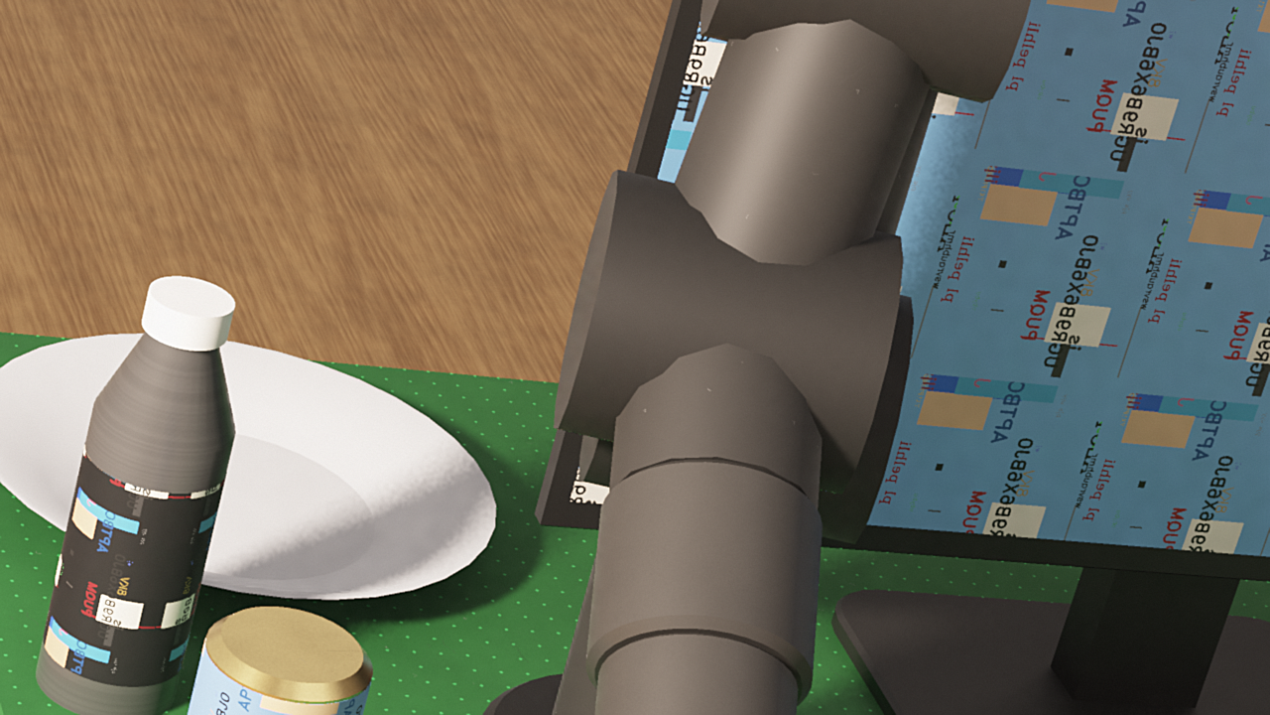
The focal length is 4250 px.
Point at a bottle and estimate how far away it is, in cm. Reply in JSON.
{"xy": [143, 511], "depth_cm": 147.4}
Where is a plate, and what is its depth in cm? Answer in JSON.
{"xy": [294, 477], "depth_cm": 170.3}
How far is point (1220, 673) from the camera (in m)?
1.736
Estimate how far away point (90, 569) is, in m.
1.488
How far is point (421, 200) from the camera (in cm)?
381.5
